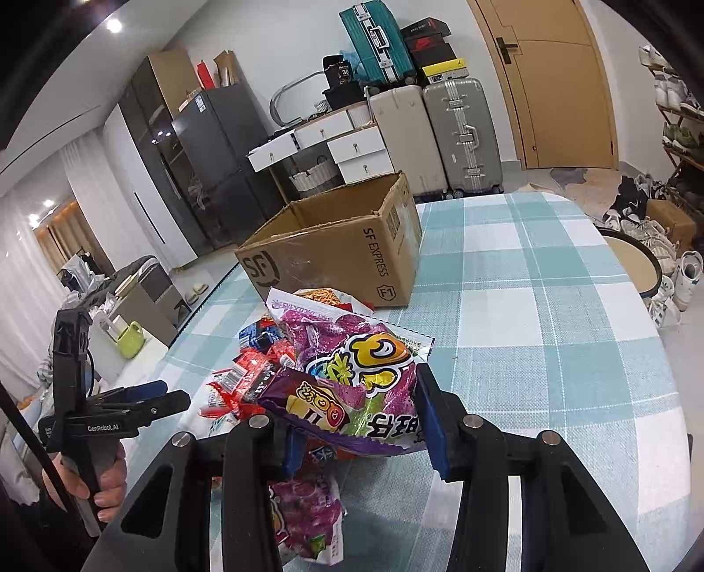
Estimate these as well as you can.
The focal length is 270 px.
From where the picture was taken, the surface at [583, 253] is about 26 centimetres away.
Seen from the camera, the surface at [285, 226] lies at a depth of 43 centimetres.
Along the camera's viewing axis, the surface at [548, 364] is 19 centimetres out.
